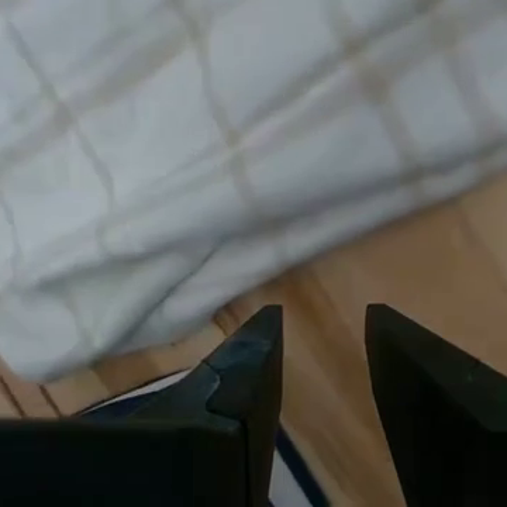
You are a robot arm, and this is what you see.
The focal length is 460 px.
Q1. The white cloth near 151,145, relative to the gripper: left side or right side?
A1. Left

Q2. Compute the distance along the gripper's forward axis from the finger tips to the white cloth near 151,145. Report lengths in cm. A rough figure will do. Don't use digits.
A2. Thirteen centimetres

Q3. Am I supposed to move up or down in my camera frame to point at the white cloth near 151,145?
A3. Up

